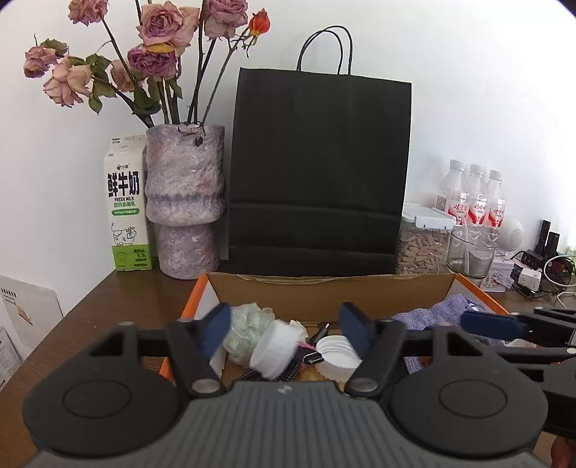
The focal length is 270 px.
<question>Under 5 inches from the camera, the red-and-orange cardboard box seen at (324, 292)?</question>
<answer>No.</answer>
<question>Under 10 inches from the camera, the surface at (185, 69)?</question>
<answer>No.</answer>
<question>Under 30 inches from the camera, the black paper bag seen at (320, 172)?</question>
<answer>Yes.</answer>
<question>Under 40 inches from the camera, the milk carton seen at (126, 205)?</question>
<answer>Yes.</answer>
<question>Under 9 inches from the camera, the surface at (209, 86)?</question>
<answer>No.</answer>
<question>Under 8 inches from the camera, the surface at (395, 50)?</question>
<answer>No.</answer>
